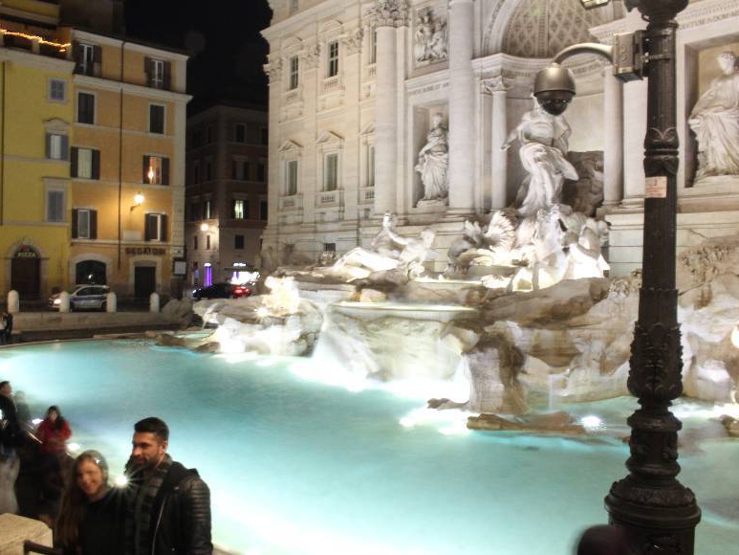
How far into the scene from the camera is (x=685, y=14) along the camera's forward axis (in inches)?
534

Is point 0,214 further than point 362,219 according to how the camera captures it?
Yes

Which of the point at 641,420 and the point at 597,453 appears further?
the point at 597,453

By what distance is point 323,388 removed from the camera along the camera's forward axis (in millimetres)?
11301

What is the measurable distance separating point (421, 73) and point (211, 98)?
87.5ft

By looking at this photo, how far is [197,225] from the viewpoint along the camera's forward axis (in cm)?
4422

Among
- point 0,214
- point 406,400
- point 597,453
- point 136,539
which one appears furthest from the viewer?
point 0,214

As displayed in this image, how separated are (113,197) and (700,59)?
2601cm

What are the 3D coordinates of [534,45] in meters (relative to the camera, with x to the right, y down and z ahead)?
(4.23, -5.94, 18.37)

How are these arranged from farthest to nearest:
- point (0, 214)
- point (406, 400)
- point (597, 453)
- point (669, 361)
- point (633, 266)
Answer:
point (0, 214)
point (633, 266)
point (406, 400)
point (597, 453)
point (669, 361)

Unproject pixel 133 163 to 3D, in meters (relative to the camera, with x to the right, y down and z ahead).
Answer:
(-10.96, -5.30, 33.18)

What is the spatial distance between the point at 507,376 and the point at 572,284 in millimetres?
2275

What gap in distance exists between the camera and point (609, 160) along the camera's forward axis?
49.7 feet

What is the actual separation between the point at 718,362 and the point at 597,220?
609 centimetres

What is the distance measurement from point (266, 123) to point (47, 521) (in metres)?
40.1

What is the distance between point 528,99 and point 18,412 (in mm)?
14541

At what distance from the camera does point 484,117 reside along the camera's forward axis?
18424mm

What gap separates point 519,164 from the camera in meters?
18.5

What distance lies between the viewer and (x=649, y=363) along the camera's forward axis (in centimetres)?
376

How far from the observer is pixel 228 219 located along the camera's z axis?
41732 mm

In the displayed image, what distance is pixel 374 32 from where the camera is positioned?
75.1 ft

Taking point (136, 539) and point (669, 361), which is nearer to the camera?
point (136, 539)

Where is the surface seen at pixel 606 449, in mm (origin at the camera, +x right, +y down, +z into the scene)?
(2531, 1832, 7664)
